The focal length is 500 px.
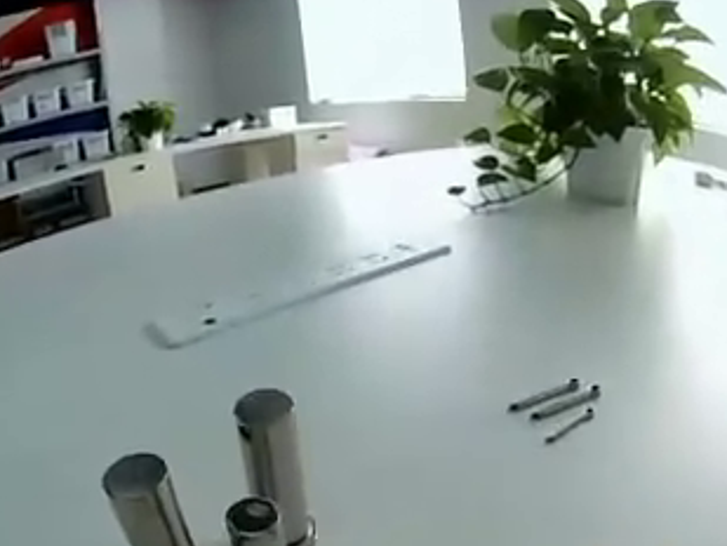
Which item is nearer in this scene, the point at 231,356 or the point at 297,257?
the point at 231,356

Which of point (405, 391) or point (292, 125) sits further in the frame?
point (292, 125)

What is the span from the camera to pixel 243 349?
0.326 m

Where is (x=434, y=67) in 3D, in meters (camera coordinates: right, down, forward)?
(0.523, -1.422, 3.228)

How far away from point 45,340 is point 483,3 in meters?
2.954

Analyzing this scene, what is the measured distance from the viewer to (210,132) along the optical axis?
3500 mm

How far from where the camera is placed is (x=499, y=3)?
2512 millimetres

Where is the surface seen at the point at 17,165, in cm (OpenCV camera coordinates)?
(-286.7, -105.8, 347.6)

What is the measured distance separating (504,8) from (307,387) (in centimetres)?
286.8

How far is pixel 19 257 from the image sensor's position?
65.5 centimetres

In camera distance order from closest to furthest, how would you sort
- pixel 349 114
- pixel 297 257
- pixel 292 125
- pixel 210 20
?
pixel 297 257 < pixel 292 125 < pixel 349 114 < pixel 210 20

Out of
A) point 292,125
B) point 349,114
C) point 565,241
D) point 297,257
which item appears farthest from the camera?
point 349,114

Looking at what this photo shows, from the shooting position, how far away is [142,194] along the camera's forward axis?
2.628 m

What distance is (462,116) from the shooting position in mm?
3148

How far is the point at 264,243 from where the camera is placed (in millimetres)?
559

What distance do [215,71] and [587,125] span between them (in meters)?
5.441

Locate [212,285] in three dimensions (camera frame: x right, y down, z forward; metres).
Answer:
(-0.137, 0.010, 0.444)

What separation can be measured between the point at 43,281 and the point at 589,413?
22.70 inches

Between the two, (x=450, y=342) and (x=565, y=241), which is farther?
(x=565, y=241)

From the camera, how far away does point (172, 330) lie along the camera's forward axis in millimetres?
354

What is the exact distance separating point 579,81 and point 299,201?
475 millimetres

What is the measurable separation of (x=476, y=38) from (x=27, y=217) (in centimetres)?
361.7

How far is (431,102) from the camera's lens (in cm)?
331.8
